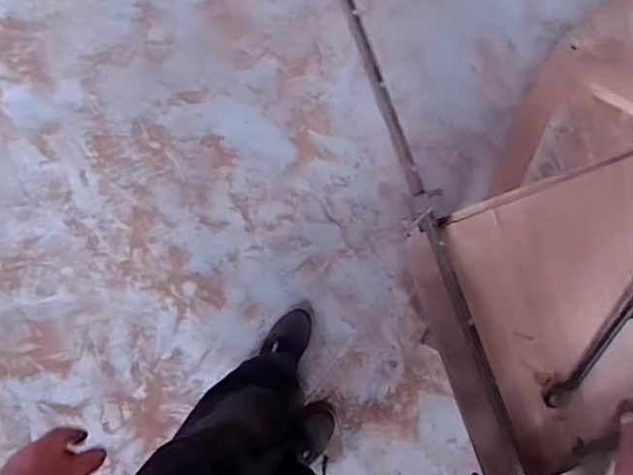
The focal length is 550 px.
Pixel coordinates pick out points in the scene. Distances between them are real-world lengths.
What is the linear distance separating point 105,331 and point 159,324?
0.386ft

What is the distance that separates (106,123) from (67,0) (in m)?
0.279

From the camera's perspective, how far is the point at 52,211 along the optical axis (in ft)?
4.242

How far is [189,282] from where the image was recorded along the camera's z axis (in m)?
1.305

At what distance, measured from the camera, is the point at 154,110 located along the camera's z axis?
1.290 m

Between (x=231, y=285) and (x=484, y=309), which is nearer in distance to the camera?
(x=484, y=309)

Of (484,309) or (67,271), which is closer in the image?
(484,309)

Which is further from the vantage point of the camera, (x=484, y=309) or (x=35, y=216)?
(x=35, y=216)

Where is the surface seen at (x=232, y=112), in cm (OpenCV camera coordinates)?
(-18.6, -27.8, 130.2)

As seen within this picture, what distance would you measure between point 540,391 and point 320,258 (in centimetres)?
77.1

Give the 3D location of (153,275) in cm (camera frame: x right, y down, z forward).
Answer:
(-36.6, 9.2, 127.6)

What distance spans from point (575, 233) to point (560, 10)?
1010 mm

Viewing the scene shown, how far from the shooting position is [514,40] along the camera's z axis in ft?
4.255

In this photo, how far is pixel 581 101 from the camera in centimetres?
128.9

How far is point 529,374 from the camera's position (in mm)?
549

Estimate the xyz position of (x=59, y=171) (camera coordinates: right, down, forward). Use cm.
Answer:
(-57.5, -14.1, 130.2)

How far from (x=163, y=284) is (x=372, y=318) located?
0.494 m

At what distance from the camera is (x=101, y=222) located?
1.295 m

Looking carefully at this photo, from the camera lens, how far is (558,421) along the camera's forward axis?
545 mm

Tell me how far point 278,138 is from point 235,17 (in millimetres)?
289

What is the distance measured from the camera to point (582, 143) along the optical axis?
4.406 feet
